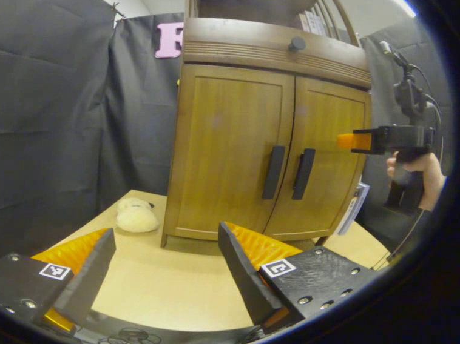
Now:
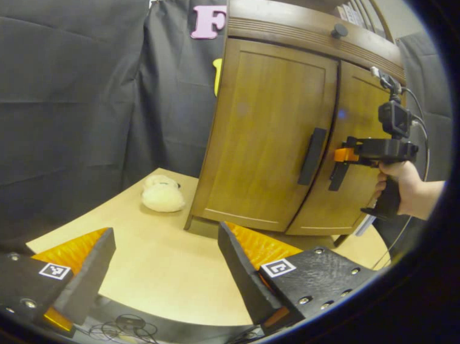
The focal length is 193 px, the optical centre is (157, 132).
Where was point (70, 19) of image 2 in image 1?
[36, 45]
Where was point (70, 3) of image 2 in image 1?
[36, 29]
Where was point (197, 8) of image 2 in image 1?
[161, 26]
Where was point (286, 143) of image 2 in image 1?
[248, 161]
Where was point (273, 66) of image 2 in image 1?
[229, 88]
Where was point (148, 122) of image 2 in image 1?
[117, 144]
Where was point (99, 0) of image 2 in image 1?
[63, 25]
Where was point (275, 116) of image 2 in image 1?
[233, 136]
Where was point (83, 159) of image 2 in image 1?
[56, 185]
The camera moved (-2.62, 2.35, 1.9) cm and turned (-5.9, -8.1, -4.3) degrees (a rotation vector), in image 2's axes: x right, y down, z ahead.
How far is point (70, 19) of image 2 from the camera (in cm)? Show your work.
Match in image 1: (36, 45)
Lens distortion: too large to triangulate
Estimated depth ≈ 66.7 cm
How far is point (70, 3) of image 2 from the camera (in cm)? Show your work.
Match in image 1: (36, 29)
Lens distortion: too large to triangulate
Estimated depth ≈ 62.8 cm
